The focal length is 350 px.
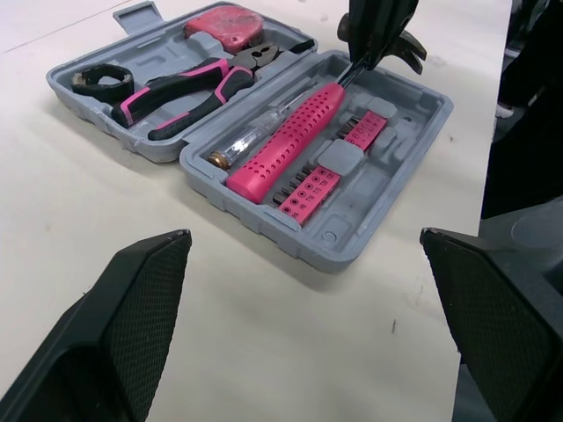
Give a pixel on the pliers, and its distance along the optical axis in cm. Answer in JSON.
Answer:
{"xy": [190, 83], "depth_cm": 25.8}

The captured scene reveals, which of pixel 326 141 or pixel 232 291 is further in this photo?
pixel 326 141

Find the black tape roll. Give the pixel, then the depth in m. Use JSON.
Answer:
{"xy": [96, 81], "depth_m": 0.255}

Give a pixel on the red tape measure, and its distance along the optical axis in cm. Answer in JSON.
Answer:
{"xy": [223, 21], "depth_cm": 31.6}

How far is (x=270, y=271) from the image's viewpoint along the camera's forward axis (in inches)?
6.91

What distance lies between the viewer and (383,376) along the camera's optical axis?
15.2 centimetres

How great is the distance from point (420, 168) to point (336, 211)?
0.271 feet

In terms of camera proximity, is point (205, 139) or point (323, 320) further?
point (205, 139)

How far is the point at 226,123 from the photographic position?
0.747 feet

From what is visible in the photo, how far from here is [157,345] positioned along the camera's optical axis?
0.250 feet

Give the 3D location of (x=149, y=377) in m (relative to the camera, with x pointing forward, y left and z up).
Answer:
(0.072, 0.028, -0.036)

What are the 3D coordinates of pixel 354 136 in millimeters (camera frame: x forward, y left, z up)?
(236, -50, 50)

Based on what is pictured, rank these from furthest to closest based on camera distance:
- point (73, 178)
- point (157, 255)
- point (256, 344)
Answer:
1. point (73, 178)
2. point (256, 344)
3. point (157, 255)

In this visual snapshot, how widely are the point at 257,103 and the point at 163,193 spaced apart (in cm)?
9.6

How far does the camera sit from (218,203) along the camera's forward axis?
194 millimetres

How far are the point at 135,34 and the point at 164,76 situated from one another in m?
0.065

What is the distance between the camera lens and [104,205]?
0.192 m

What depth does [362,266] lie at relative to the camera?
0.185 m

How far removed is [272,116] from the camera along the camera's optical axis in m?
0.244

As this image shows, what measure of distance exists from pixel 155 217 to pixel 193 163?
0.037 meters
